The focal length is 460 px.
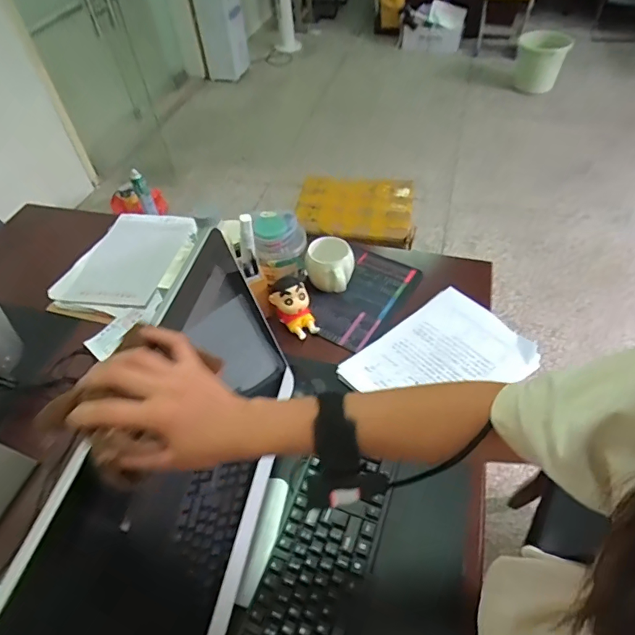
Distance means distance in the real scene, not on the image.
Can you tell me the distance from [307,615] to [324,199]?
108.1cm

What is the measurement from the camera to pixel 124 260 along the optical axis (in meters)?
1.039

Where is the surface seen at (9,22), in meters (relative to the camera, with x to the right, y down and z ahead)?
(-1.187, -1.137, 1.765)

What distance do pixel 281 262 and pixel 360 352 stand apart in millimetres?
247

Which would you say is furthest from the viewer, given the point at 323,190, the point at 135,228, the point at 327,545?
the point at 323,190

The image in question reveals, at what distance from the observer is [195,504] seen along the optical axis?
0.693 m

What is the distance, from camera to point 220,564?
595 mm

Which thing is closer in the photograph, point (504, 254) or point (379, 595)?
point (379, 595)

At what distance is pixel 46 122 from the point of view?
2.019 meters

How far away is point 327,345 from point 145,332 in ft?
1.603

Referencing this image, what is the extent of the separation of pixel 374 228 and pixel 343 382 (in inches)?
27.64

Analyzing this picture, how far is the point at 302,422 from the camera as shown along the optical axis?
38.0cm

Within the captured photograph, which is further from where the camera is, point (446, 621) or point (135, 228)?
point (135, 228)

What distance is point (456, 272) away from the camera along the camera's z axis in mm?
975

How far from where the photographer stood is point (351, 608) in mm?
552

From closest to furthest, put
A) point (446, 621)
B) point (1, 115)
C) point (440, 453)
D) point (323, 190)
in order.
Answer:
1. point (440, 453)
2. point (446, 621)
3. point (323, 190)
4. point (1, 115)

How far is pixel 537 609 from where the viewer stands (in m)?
0.412

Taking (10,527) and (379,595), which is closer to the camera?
(379,595)

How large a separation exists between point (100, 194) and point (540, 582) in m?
2.761

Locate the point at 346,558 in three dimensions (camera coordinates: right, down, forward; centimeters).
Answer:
(3.7, 31.1, 59.1)

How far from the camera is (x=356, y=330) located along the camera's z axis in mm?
882

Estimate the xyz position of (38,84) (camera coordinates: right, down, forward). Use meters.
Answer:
(-1.190, -0.992, 1.952)

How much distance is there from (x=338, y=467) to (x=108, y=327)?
65.4 cm
